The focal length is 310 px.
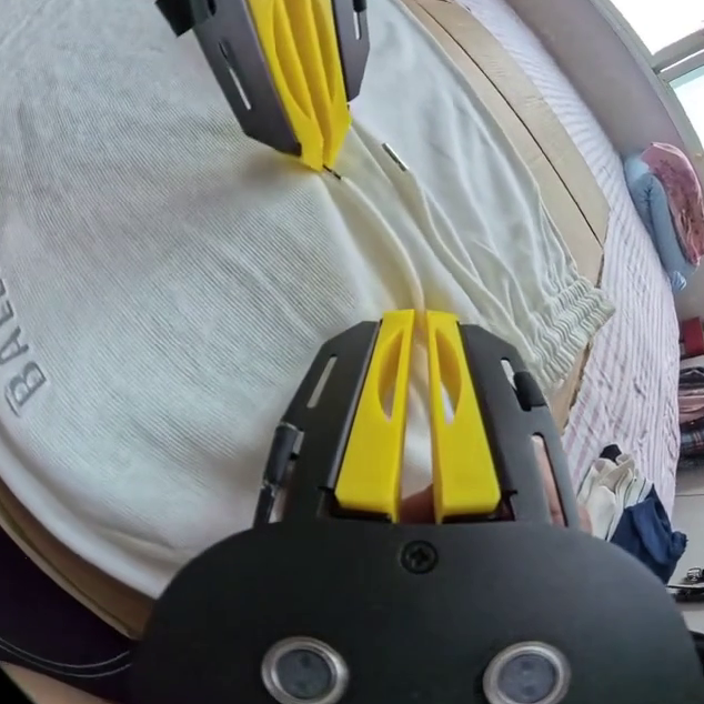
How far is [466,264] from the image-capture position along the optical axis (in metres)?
0.293

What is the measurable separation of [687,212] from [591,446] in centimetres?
194.0

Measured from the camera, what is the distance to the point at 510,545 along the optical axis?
0.149 ft

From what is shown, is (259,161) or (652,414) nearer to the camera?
(259,161)

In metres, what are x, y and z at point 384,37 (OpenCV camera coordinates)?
(0.024, -0.516, 0.353)

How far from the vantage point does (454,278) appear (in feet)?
0.947

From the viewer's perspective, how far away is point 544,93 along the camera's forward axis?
2.630 ft

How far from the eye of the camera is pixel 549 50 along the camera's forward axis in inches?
50.08

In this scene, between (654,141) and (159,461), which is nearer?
(159,461)

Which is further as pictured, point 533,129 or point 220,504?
point 533,129

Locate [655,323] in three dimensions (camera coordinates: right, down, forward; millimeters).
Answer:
(1234, -84, 882)

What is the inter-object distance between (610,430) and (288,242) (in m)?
0.705

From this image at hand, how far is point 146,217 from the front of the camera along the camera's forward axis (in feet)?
0.613

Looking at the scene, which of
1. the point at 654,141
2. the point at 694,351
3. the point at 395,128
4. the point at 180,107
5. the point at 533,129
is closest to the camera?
the point at 180,107

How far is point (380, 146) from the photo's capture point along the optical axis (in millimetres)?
264

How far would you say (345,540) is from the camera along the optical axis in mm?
53

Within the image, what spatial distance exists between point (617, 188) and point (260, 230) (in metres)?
1.751

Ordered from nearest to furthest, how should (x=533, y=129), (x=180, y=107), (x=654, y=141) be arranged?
(x=180, y=107), (x=533, y=129), (x=654, y=141)

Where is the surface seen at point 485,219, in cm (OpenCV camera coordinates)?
(16.9, -17.1, 35.4)

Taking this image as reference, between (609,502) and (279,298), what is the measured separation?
0.581m

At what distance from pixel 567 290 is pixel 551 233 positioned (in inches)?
4.71

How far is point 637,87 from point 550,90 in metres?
1.319

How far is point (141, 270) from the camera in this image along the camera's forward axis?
0.597 feet
